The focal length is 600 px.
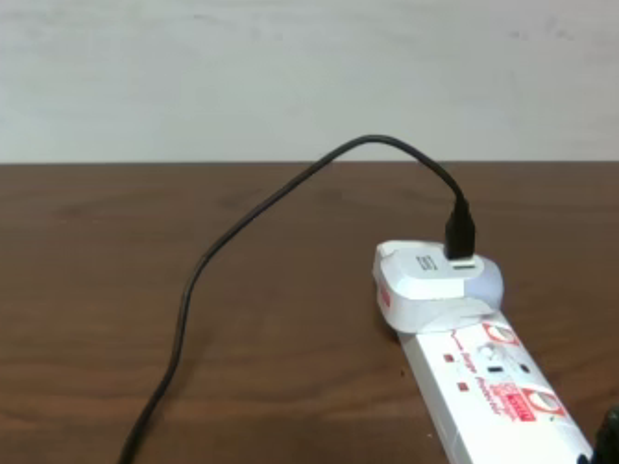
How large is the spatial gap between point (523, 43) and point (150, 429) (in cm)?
50.9

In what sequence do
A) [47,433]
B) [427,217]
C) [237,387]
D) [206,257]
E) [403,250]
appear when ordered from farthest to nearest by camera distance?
1. [427,217]
2. [206,257]
3. [403,250]
4. [237,387]
5. [47,433]

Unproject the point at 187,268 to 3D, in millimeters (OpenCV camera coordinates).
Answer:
(-92, 28, 447)

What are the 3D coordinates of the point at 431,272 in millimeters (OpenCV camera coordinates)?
(70, 24, 352)

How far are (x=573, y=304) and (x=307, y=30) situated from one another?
0.338 metres

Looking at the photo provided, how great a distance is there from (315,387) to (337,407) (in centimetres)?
2.0

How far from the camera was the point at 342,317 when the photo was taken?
403 millimetres

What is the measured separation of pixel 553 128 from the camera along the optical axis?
0.655 meters

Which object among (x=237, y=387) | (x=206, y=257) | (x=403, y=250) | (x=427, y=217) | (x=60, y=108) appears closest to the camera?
(x=237, y=387)

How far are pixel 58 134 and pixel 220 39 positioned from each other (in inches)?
7.38

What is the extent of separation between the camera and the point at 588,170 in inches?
25.52

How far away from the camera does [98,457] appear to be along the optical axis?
29.3 cm

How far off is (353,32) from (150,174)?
0.240 meters

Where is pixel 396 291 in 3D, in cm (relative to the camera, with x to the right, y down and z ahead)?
(4.9, 3.4, 34.6)

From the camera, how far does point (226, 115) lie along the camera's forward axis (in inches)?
23.74

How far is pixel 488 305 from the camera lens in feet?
1.165

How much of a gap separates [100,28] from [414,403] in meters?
0.434

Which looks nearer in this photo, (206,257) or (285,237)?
(206,257)

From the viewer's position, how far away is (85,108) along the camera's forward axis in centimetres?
57.9

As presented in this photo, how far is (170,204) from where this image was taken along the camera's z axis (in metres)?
0.537

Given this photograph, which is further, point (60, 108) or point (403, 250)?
point (60, 108)

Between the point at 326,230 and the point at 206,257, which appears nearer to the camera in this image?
the point at 206,257

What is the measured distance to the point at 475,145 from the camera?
0.652 meters
